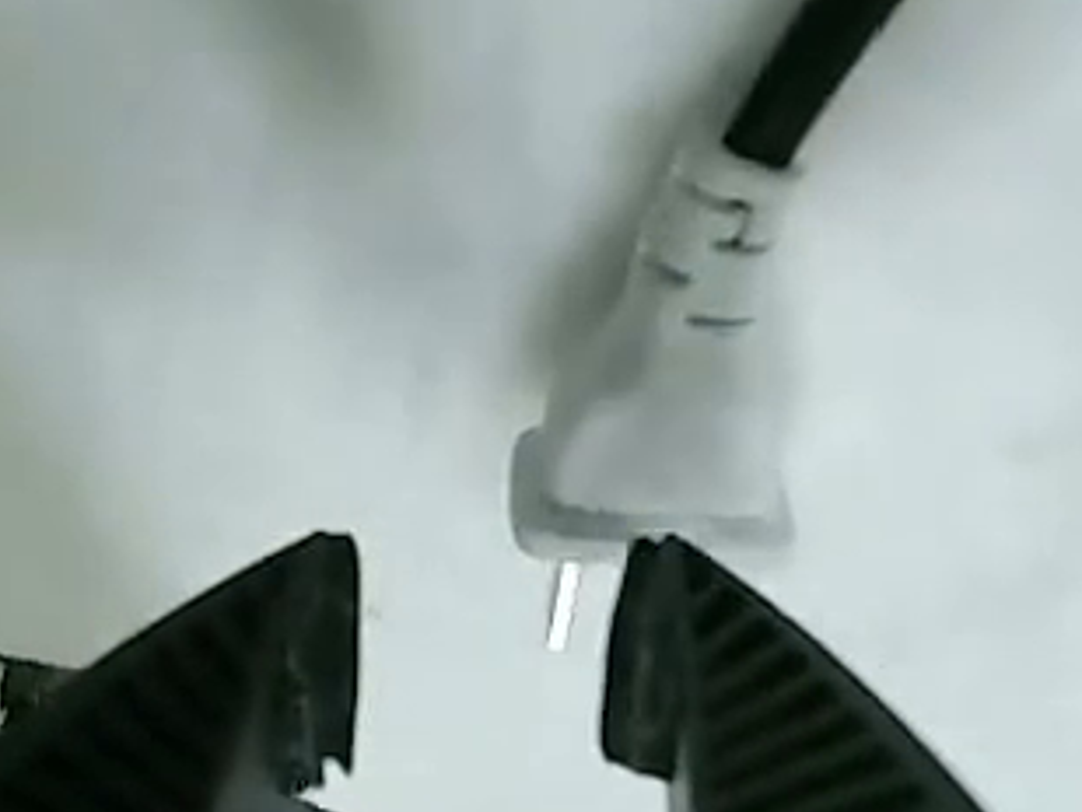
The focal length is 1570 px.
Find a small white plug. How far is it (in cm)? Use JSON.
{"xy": [667, 414], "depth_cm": 13.4}
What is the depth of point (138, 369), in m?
0.158
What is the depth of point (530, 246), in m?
0.132
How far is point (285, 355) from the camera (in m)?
0.150
